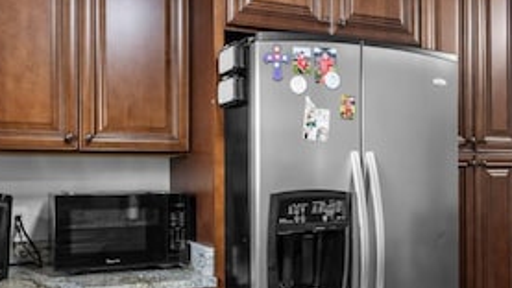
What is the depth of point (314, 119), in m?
2.137
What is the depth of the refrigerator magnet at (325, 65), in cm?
213.5
